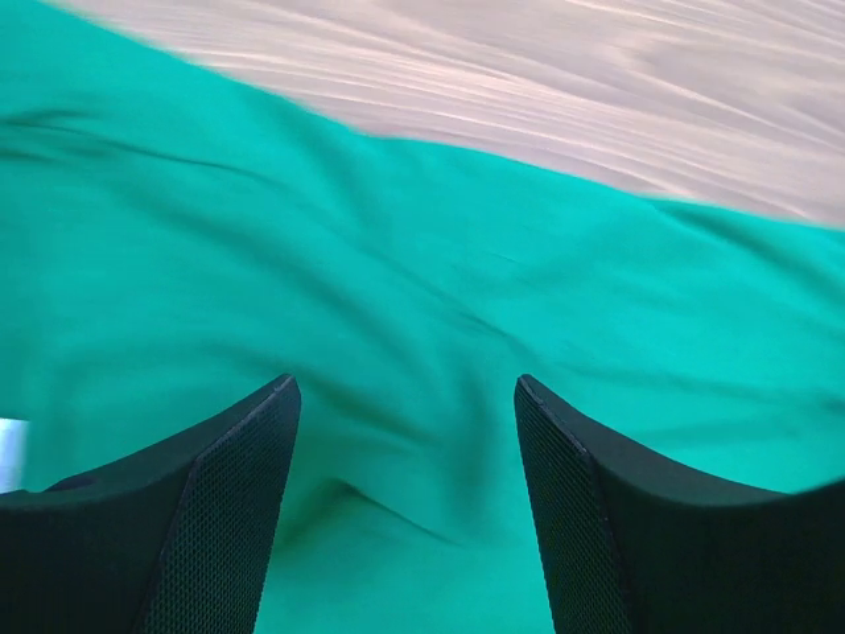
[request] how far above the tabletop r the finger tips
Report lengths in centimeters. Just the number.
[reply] 6.6
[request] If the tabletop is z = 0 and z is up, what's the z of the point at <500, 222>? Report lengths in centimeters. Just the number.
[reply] 0.0
